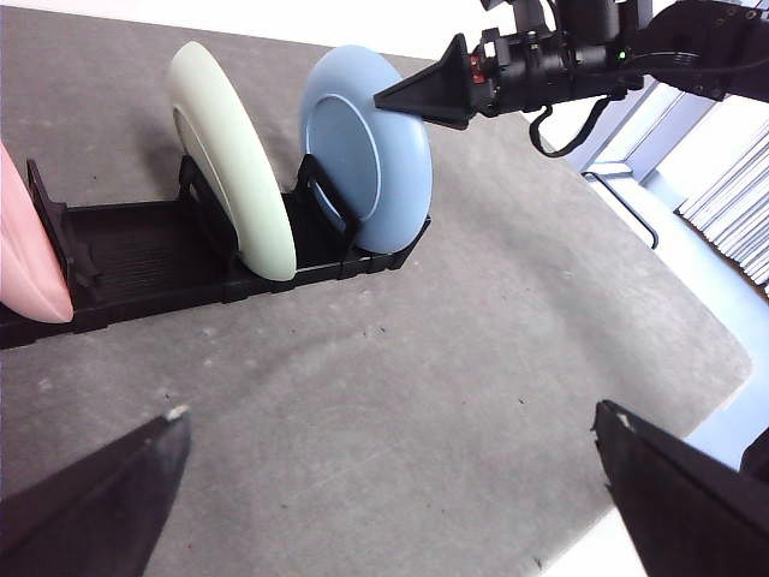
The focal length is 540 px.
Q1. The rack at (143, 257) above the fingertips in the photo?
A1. yes

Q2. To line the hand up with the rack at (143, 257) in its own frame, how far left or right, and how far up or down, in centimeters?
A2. left by 22.0, then down by 7.1

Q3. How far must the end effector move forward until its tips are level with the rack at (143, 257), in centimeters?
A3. 35.4

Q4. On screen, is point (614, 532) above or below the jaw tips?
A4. below

